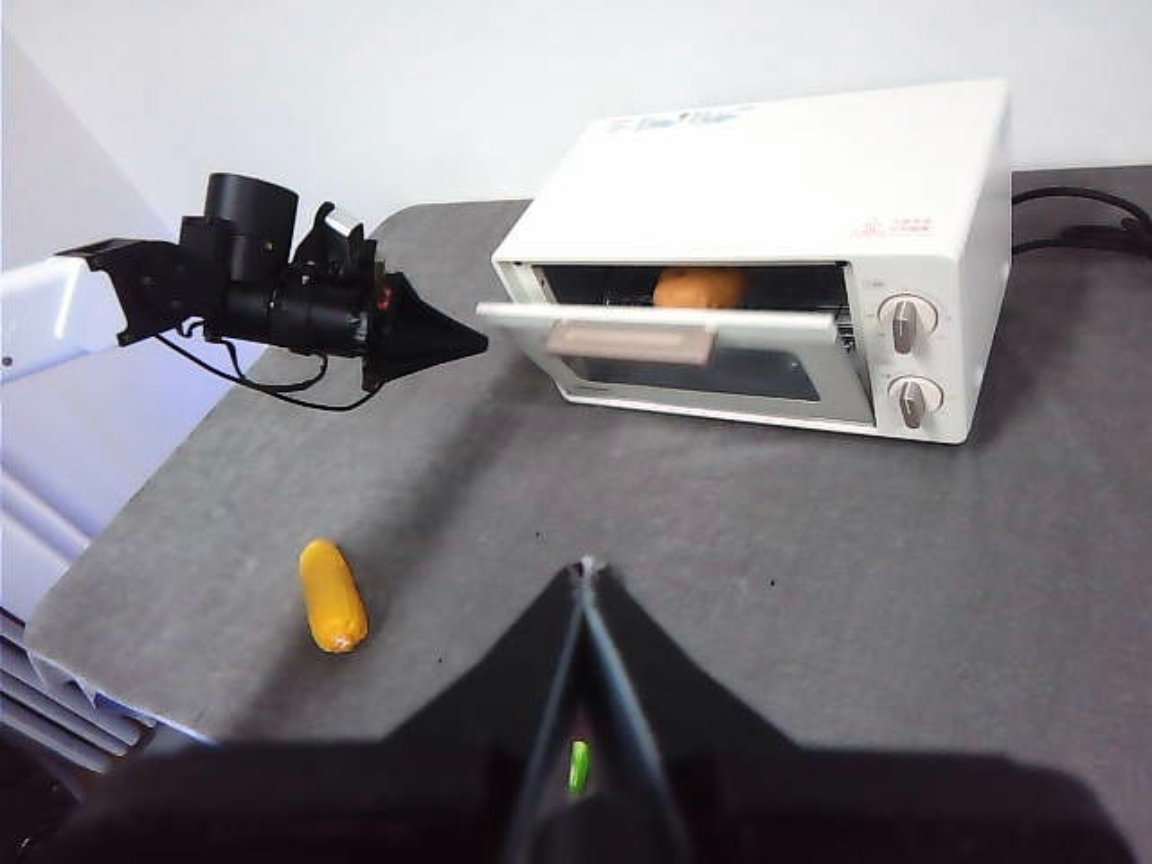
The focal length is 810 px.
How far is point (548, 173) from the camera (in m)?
1.097
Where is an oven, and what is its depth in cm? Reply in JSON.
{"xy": [774, 171], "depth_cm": 61.7}
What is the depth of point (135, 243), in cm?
52.5
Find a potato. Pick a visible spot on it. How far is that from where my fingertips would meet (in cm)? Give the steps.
Where the fingertips would meet: at (589, 586), depth ≈ 13.4 cm
Potato: at (701, 287), depth ≈ 60.4 cm
Forward = object depth − fingertip depth = 60.4 − 13.4 = 47.0 cm
Right of the fingertips ≈ 8.3 cm
Down from the fingertips ≈ -13.2 cm
Straight-line distance = √(forward² + right² + down²) = √(47.0² + 8.3² + (-13.2)²) = 49.5 cm
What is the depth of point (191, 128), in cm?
129.3
